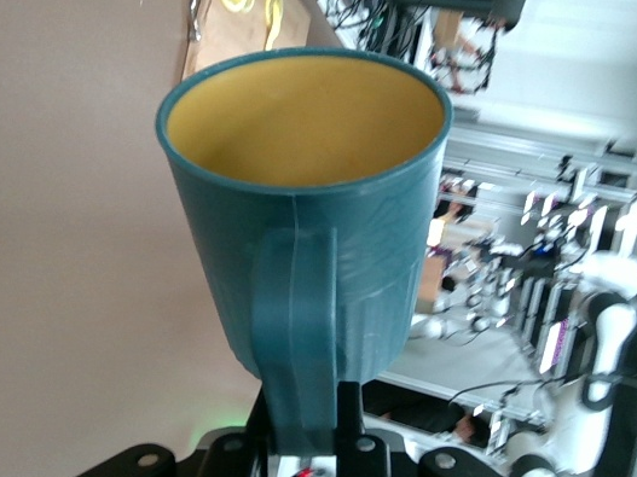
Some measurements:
**Question:** Which one's nearer, point (265, 153) or point (602, 267)?
**Answer:** point (265, 153)

**Question:** Which one's nearer, point (80, 222) or point (223, 186)?
**Answer:** point (223, 186)

**Question:** Which one's nearer, point (46, 356) or point (127, 237)?
**Answer:** point (46, 356)

**Question:** What's the camera depth reading for point (24, 9) (inches)?
**Answer:** 14.7 in

